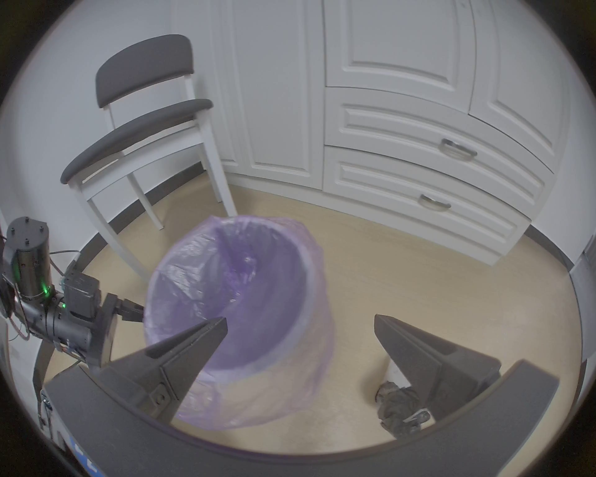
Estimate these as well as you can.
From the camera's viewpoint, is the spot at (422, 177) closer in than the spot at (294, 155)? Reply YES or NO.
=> YES
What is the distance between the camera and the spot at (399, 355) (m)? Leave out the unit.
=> 0.063
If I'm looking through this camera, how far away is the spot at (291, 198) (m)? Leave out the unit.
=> 0.746
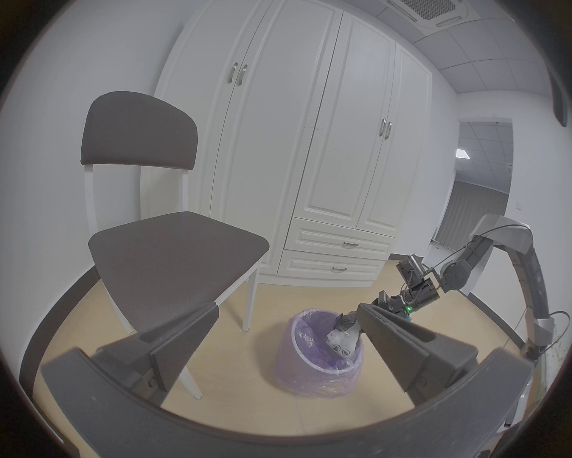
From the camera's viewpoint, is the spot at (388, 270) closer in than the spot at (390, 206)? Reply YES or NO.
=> NO
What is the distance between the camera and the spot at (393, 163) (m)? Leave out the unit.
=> 0.757
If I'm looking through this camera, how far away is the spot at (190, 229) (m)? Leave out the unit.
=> 0.389
